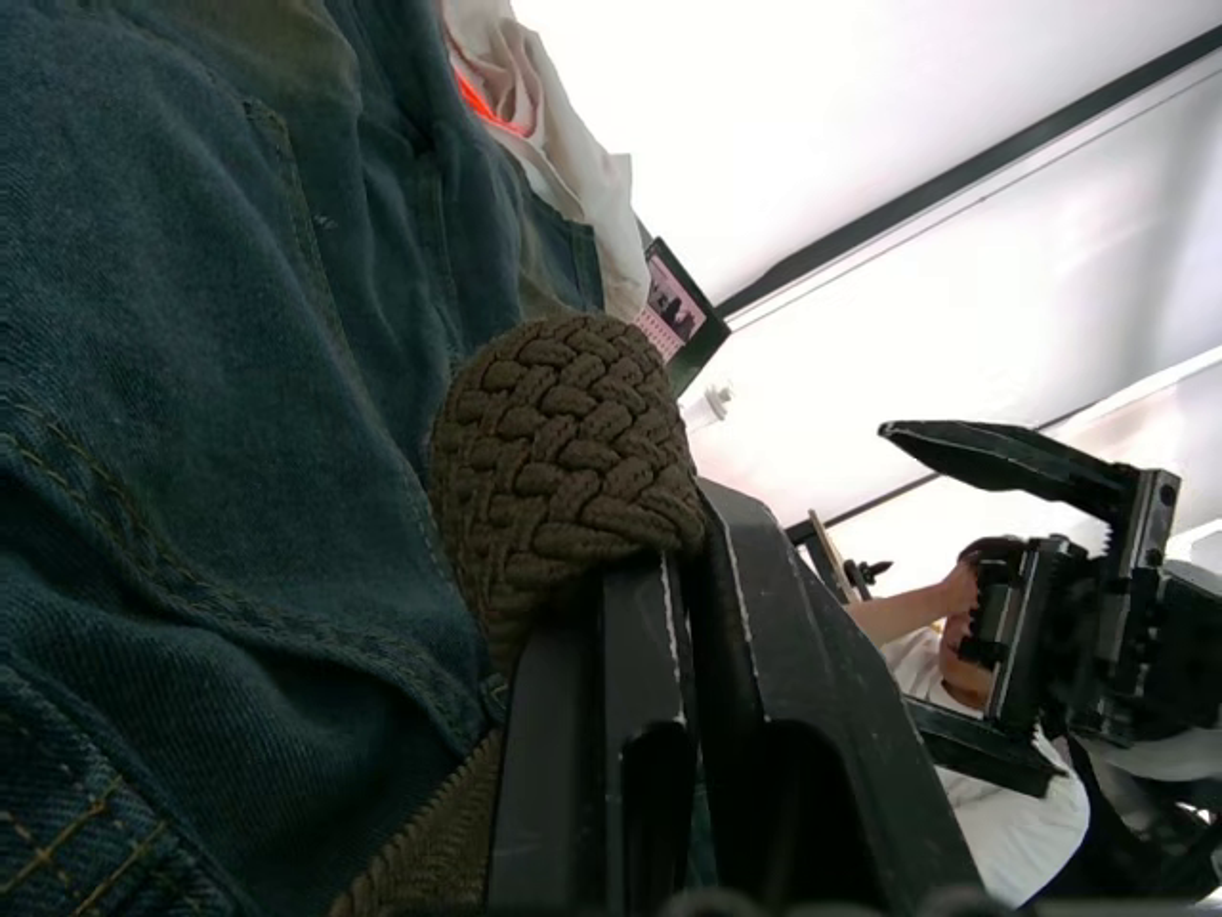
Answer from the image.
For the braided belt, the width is 30mm.
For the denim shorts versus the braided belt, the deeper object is the denim shorts.
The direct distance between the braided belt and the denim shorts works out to 102mm.
